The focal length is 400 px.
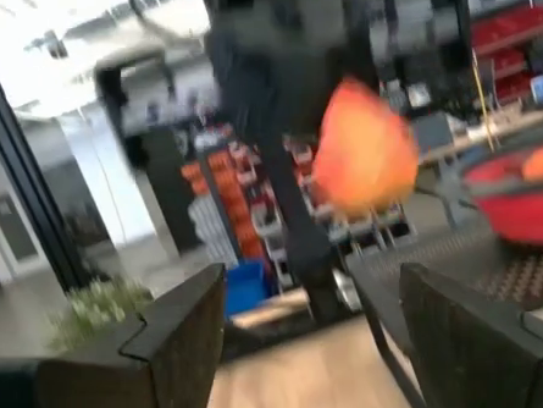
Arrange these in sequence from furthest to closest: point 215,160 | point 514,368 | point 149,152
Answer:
point 215,160 → point 149,152 → point 514,368

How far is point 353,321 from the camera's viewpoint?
0.64 meters

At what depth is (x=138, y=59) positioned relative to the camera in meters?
0.19

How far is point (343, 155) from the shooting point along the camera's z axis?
12.7 centimetres

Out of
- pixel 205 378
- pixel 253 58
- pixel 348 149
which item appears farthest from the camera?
pixel 253 58

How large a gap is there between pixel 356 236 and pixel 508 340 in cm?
222.9

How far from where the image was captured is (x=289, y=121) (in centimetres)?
18.0

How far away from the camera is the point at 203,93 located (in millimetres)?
200

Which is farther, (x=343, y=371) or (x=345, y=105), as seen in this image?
(x=343, y=371)

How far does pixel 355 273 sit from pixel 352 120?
14.67 inches

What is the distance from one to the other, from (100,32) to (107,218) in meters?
1.98

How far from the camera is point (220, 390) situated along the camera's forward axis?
0.58m

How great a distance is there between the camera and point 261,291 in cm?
223.8

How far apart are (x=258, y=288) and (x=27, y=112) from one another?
11.197 ft

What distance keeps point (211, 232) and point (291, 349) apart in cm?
224.3

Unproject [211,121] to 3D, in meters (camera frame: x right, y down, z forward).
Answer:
(-0.031, -0.043, 0.206)

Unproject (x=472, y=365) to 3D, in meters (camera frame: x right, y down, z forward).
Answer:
(0.038, 0.030, 0.072)

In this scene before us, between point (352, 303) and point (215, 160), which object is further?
point (215, 160)

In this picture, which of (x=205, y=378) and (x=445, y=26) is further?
(x=445, y=26)

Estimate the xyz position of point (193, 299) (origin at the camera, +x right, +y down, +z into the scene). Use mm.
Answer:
(-16, 19, 80)

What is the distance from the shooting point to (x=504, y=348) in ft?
0.21

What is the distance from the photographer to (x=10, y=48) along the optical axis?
12.295 ft

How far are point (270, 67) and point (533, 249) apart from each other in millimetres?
340
